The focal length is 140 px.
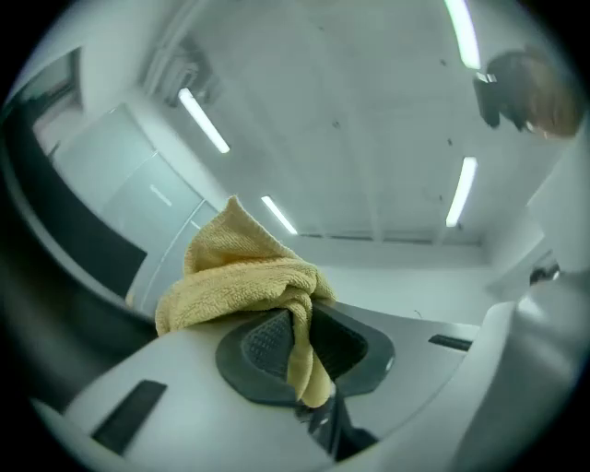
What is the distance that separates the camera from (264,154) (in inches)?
100.38

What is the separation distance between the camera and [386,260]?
2982mm

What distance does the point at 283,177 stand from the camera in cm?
291.4

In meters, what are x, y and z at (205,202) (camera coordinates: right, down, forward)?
(-1.658, -0.554, 2.230)

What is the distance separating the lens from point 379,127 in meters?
1.517

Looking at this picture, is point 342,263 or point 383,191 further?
point 342,263

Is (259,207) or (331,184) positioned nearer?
(331,184)

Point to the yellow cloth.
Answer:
[241, 274]

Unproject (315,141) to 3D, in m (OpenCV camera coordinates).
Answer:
(0.320, -1.524, 2.061)

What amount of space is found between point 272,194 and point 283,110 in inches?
79.05

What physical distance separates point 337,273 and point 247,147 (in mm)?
3530

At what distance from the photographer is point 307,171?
8.598 feet

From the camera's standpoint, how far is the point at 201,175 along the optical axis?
2.135 meters

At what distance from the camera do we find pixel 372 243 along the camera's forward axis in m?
3.418

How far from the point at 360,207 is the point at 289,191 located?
5.538ft

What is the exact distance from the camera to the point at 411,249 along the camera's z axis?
2.845 meters

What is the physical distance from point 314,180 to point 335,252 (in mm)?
2020
